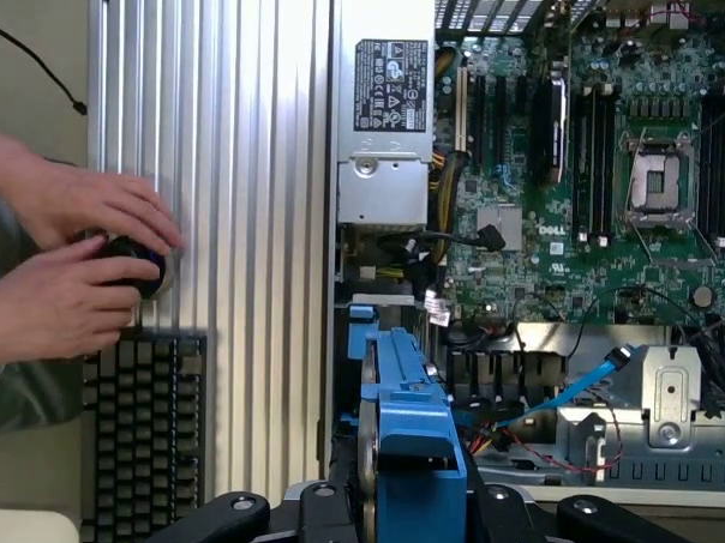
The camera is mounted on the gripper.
**How much farther than the surface at (x=377, y=36) is the surface at (x=297, y=429) from the camera in cm? Use a full sentence.**
The depth offset of the surface at (x=297, y=429) relative to the surface at (x=377, y=36) is 18.1 cm.

**Need depth of the surface at (x=684, y=178) from the camera. [cm] Use a full sentence.**
Relative to the camera, the surface at (x=684, y=178) sits at a depth of 47.0 cm.

**Please tell me the depth of the surface at (x=460, y=415) as seen from the camera. [cm] Use a full sentence.**
From the lens, the surface at (x=460, y=415) is about 31.5 cm away.

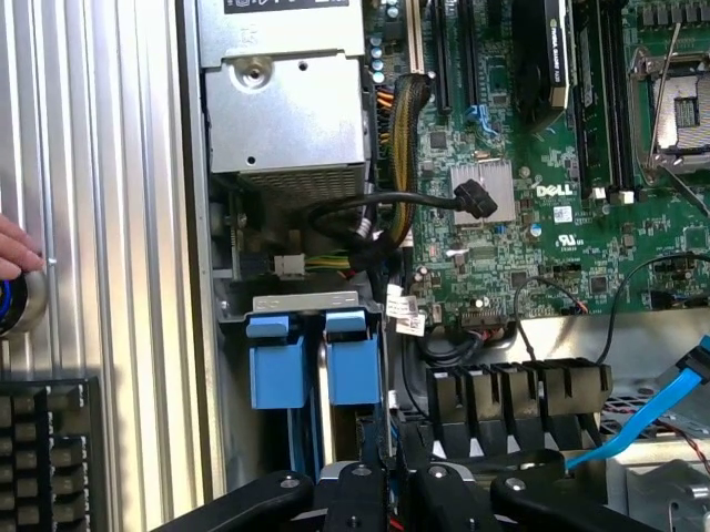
**How much farther than the surface at (x=236, y=151) is the surface at (x=477, y=237) from the camera in cm? Use a full sentence.**
The depth offset of the surface at (x=477, y=237) relative to the surface at (x=236, y=151) is 14.6 cm.

**Need depth of the surface at (x=73, y=308) from the camera. [cm] Use a full sentence.**
Relative to the camera, the surface at (x=73, y=308) sits at a depth of 34.7 cm.

**Please tell me the depth of the surface at (x=564, y=119) as seen from the camera. [cm] Use a full sentence.**
From the lens, the surface at (x=564, y=119) is about 32.3 cm away.

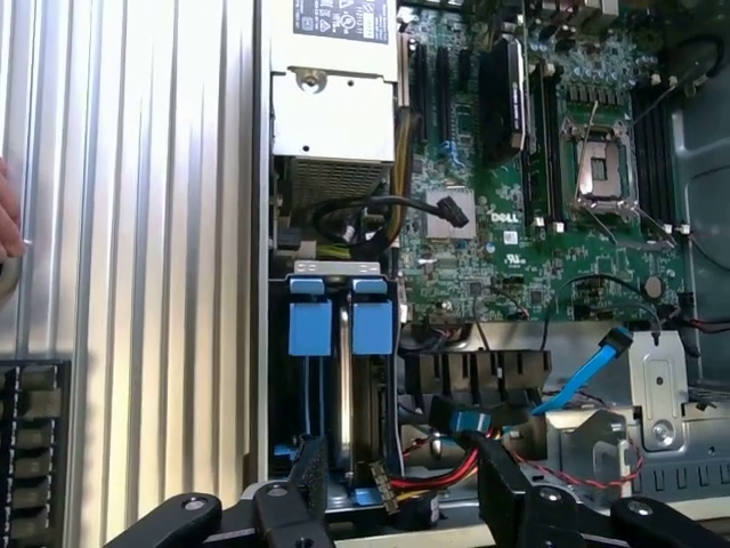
**How much farther than the surface at (x=351, y=465) is the surface at (x=215, y=298) from the camera in cm? Use a full sentence.**
The depth offset of the surface at (x=215, y=298) relative to the surface at (x=351, y=465) is 14.4 cm.

**Need depth of the surface at (x=376, y=34) from the camera. [cm] Use a full sentence.**
Relative to the camera, the surface at (x=376, y=34) sits at a depth of 23.6 cm.

**Please tell me the depth of the surface at (x=118, y=510) as seen from the camera. [cm] Use a full sentence.**
From the lens, the surface at (x=118, y=510) is about 34.3 cm away.

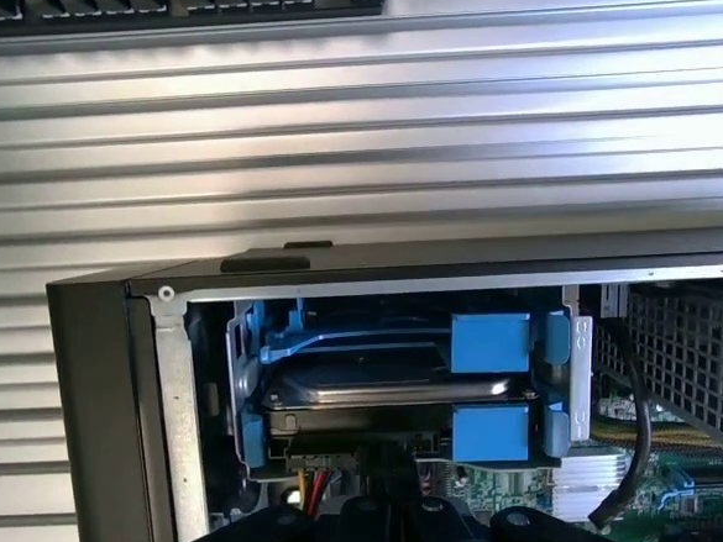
**Need depth of the surface at (x=580, y=29) from the camera. [cm] Use a full sentence.**
Relative to the camera, the surface at (x=580, y=29) sits at a depth of 31.2 cm.

**Please tell me the depth of the surface at (x=115, y=427) as seen from the camera. [cm] Use a full sentence.**
From the lens, the surface at (x=115, y=427) is about 15.3 cm away.

